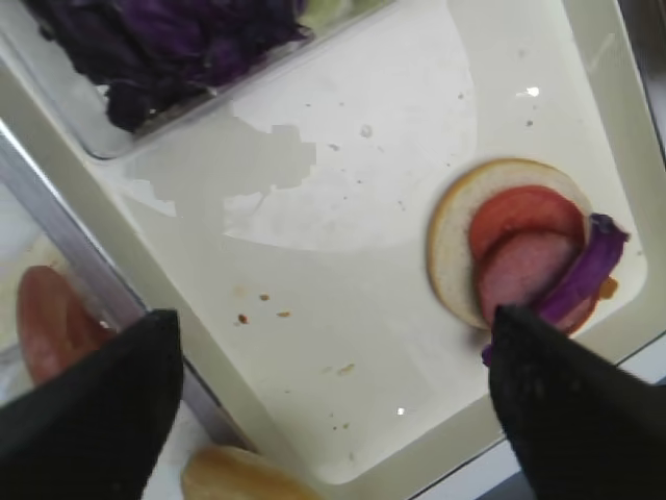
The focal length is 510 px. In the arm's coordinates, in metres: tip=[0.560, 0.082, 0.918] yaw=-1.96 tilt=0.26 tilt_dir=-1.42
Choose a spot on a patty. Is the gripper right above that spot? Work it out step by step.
Patty: at (520, 273)
Where the gripper would land: (273, 221)
Error right in the image: about 0.117 m
Error up in the image: about -0.027 m
Image right, in the arm's axes = (cos(yaw), sin(yaw)) = (cos(-1.96), sin(-1.96)) = (-0.379, -0.925)
Image up, in the arm's axes = (-sin(yaw), cos(yaw)) = (0.925, -0.379)
Move = error right * image right + error up * image up = 0.117 * (-0.379, -0.925) + (-0.027) * (0.925, -0.379) = (-0.069, -0.098) m
Target = tip + move = (0.560, 0.082) + (-0.069, -0.098) = (0.491, -0.016) m
Length of the move = sqrt((-0.069)^2 + (-0.098)^2) = 0.120 m
Lined up (within 0.02 m)? 0.120 >= 0.02, so no
